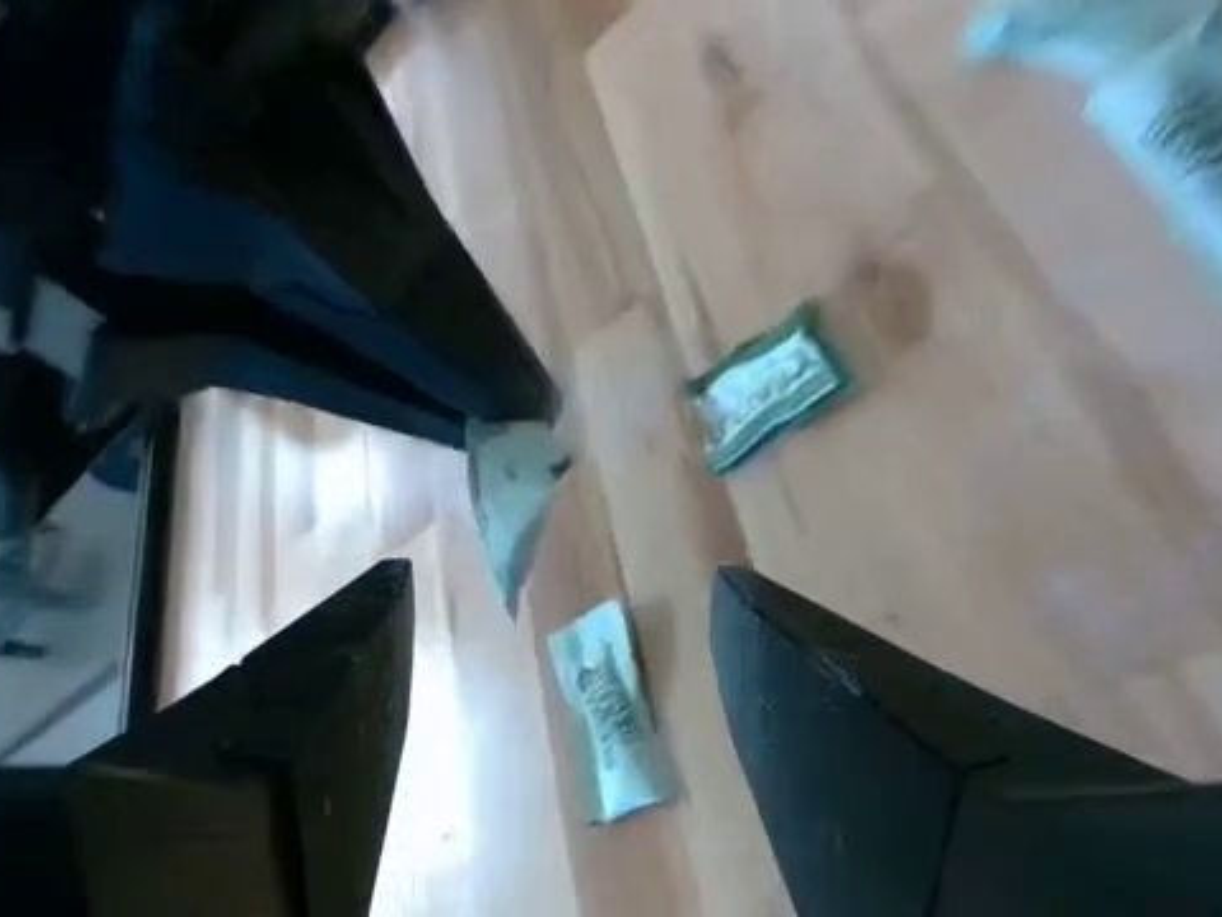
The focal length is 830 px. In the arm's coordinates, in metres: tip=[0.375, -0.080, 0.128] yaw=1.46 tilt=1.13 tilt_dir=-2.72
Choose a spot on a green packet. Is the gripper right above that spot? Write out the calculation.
Green packet: at (775, 385)
Where the gripper would land: (951, 749)
Error right in the image ≈ -0.016 m
Error up in the image ≈ 0.103 m
Image right, in the arm's axes = (cos(yaw), sin(yaw)) = (cos(1.46), sin(1.46)) = (0.111, 0.994)
Image up, in the arm's axes = (-sin(yaw), cos(yaw)) = (-0.994, 0.111)
Move = error right · image right + error up · image up = -0.016 · (0.111, 0.994) + 0.103 · (-0.994, 0.111) = (-0.104, -0.004) m
New position = tip + move = (0.375, -0.080) + (-0.104, -0.004) = (0.271, -0.084) m
Distance to move = √((-0.104)² + (-0.004)²) = 0.104 m
Lined up (within 0.02 m)? 0.104 ≥ 0.02, so no
